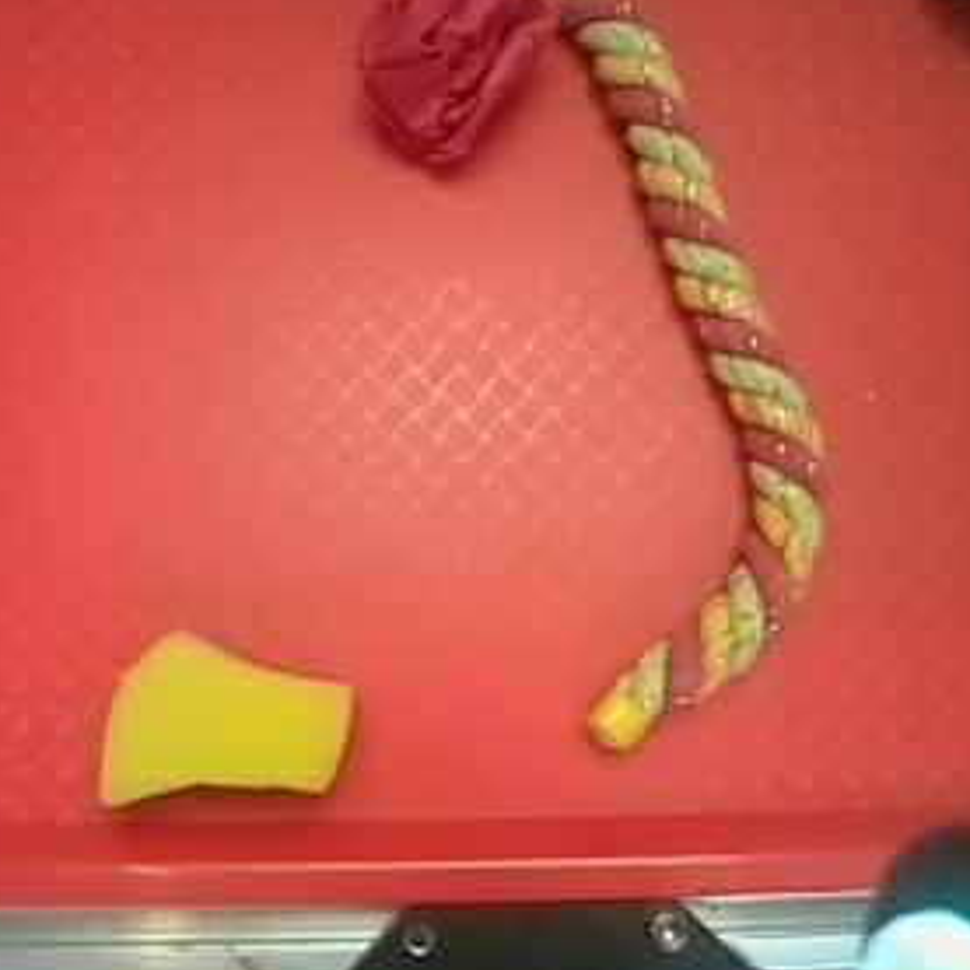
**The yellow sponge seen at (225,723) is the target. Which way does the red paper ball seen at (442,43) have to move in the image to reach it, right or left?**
Left.

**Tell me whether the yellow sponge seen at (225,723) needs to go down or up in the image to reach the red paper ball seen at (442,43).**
Up.

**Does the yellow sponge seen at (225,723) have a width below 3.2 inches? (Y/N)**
Y.

